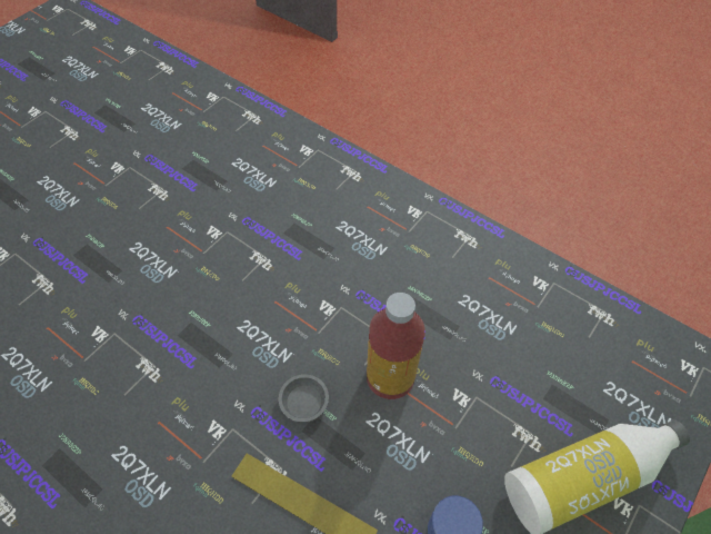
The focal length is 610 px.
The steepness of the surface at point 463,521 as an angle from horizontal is 0°.
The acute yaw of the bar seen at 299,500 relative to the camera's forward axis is 62°.
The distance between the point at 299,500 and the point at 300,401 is 4.6 inches.
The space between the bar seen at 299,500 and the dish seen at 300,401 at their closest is 2.3 inches.
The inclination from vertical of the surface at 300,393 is 89°.
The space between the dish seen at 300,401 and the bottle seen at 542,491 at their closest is 8.7 inches.
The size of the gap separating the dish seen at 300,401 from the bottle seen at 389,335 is 2.1 inches.
